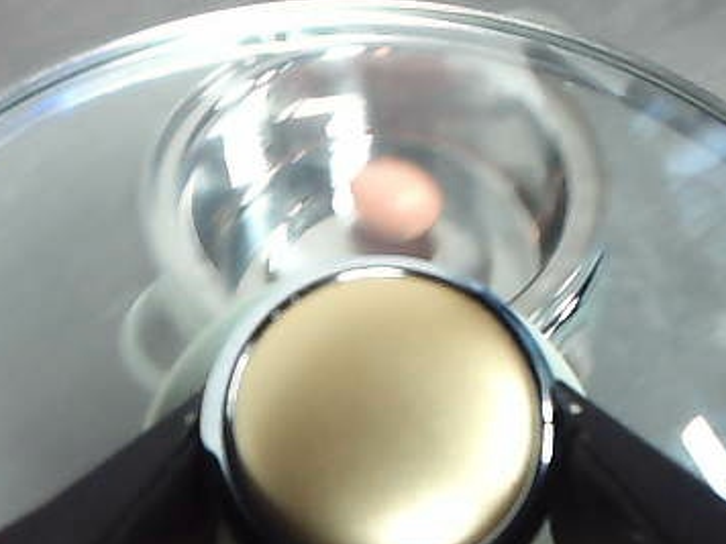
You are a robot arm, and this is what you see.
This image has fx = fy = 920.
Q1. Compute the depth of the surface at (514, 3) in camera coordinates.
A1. Roughly 29.0 in.

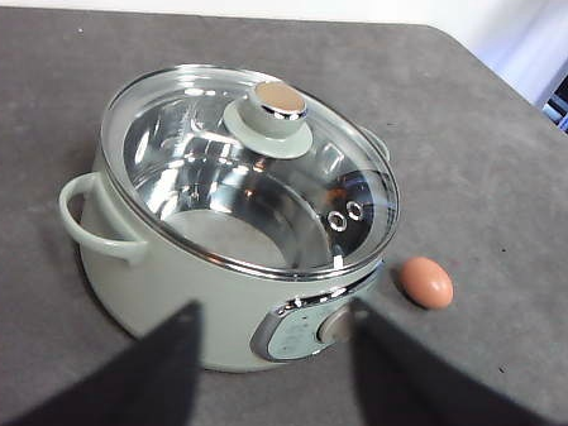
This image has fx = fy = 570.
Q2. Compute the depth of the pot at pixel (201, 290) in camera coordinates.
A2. Roughly 14.6 in.

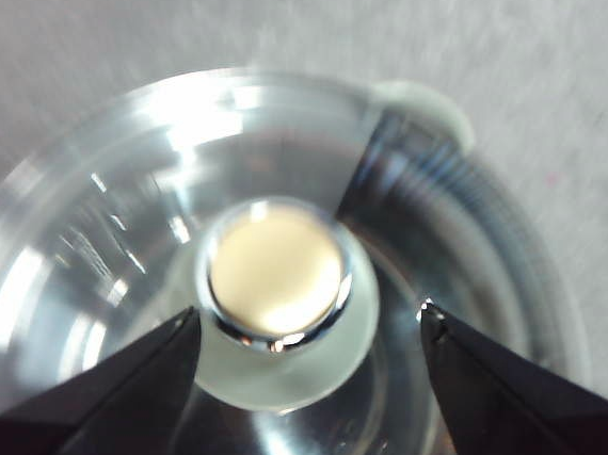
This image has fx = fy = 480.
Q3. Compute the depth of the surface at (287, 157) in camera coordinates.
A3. Roughly 9.9 in.

